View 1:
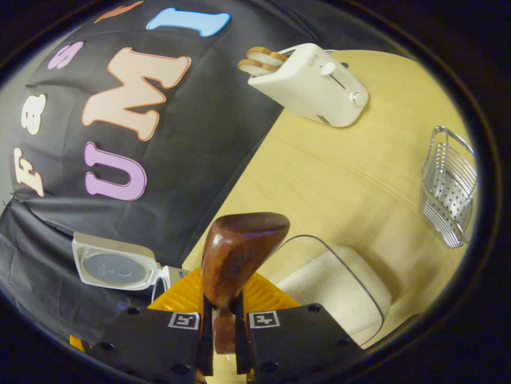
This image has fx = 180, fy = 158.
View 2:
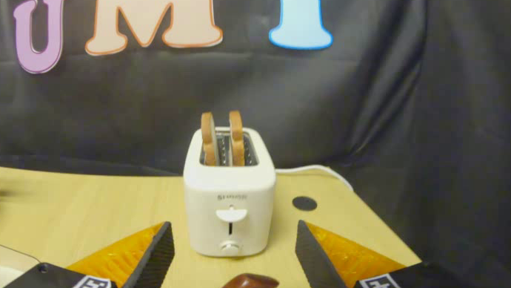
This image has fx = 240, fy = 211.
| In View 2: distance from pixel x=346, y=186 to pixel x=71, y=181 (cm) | 69.7 |
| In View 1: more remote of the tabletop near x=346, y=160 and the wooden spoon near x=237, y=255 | tabletop |
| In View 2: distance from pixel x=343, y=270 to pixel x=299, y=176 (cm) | 50.7 |
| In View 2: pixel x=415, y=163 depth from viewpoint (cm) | 63.7 |
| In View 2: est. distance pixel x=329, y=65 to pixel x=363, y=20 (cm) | 18.8 |
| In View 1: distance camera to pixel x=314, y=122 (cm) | 36.1 |
